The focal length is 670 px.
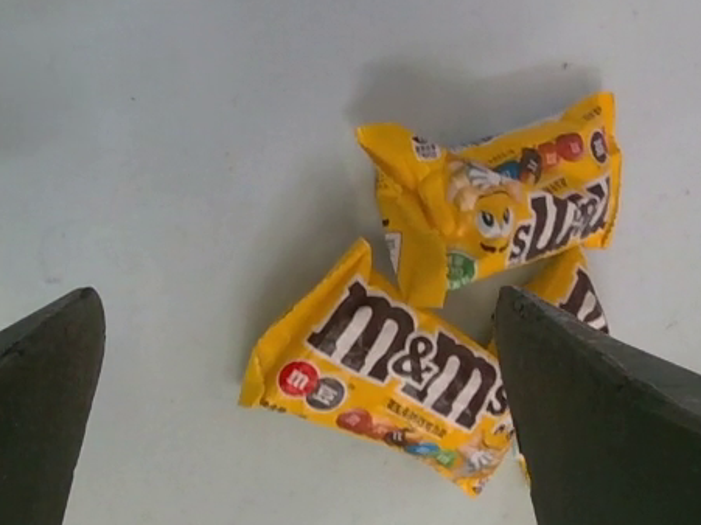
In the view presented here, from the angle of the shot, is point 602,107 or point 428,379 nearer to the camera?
point 428,379

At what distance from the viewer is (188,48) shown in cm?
18.4

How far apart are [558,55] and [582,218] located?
2.77 inches

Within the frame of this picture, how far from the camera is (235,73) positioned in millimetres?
193

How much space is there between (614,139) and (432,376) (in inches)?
5.01

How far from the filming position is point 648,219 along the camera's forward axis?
32.6 centimetres

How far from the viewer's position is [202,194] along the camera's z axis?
0.196 metres

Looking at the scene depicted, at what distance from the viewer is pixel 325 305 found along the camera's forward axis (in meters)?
0.205

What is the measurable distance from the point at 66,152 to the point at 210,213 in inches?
1.79

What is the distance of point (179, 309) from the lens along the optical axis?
0.200m

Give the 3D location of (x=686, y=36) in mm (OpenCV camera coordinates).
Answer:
(155, -105, 313)

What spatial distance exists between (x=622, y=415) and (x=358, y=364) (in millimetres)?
123

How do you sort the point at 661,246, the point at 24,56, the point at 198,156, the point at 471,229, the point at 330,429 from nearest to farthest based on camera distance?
the point at 24,56 → the point at 198,156 → the point at 471,229 → the point at 330,429 → the point at 661,246

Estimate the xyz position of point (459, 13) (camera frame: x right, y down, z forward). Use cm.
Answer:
(3.8, -8.9, 23.5)

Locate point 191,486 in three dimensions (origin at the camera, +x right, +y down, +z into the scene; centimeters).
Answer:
(-5.2, 7.2, 21.7)

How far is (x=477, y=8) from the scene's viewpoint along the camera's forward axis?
23.9 cm

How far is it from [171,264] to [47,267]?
0.035 metres

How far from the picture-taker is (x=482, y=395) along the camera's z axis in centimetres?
23.4

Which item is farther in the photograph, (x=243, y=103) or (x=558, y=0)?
(x=558, y=0)

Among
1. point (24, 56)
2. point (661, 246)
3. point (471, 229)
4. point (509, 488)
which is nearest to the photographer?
point (24, 56)

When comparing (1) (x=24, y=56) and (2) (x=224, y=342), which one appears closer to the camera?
(1) (x=24, y=56)

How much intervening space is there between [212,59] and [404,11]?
0.236 feet

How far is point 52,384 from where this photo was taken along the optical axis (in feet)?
0.382
